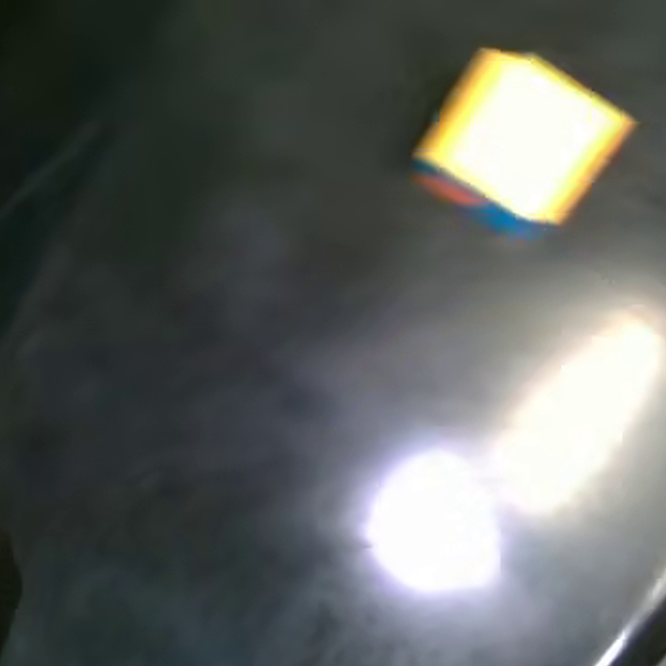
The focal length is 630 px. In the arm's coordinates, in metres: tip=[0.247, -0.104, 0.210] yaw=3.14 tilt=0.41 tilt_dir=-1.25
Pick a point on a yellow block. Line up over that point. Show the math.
Yellow block: at (524, 139)
Going straight down, the gripper lands at: (378, 369)
Gap right in the picture ≈ 0.054 m
Gap up in the picture ≈ 0.097 m
Picture right, in the arm's axes = (cos(yaw), sin(yaw)) = (cos(3.14), sin(3.14)) = (-1.000, 0.002)
Picture up, in the arm's axes = (-sin(yaw), cos(yaw)) = (-0.002, -1.000)
Move = gap right × picture right + gap up × picture up = 0.054 × (-1.000, 0.002) + 0.097 × (-0.002, -1.000) = (-0.054, -0.097) m
Target = tip + move = (0.247, -0.104) + (-0.054, -0.097) = (0.193, -0.201) m
Length of the move = √((-0.054)² + (-0.097)²) = 0.111 m
Already lined up (within 0.02 m)? 0.111 ≥ 0.02, so no
